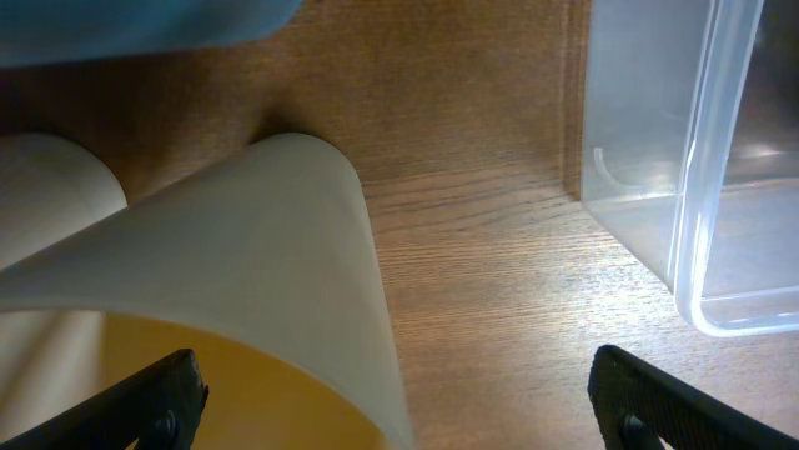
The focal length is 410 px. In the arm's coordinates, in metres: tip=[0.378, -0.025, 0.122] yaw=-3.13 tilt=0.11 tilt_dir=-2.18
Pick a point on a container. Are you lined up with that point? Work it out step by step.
Container: pixel (692, 131)
Spot straight below the gripper: (383, 200)
Gap right in the image ~ 0.092 m
Gap up in the image ~ 0.050 m
Image right, in the arm's axes = (cos(yaw), sin(yaw)) = (cos(-3.13), sin(-3.13)) = (-1.000, -0.012)
Image up, in the arm's axes = (-sin(yaw), cos(yaw)) = (0.012, -1.000)
Move = gap right * image right + gap up * image up = 0.092 * (-1.000, -0.012) + 0.050 * (0.012, -1.000) = (-0.091, -0.051) m
Target = tip + move = (0.378, -0.025) + (-0.091, -0.051) = (0.287, -0.076) m
Length of the move = sqrt((-0.091)**2 + (-0.051)**2) = 0.104 m
Lined up (within 0.02 m)? 0.104 >= 0.02, so no
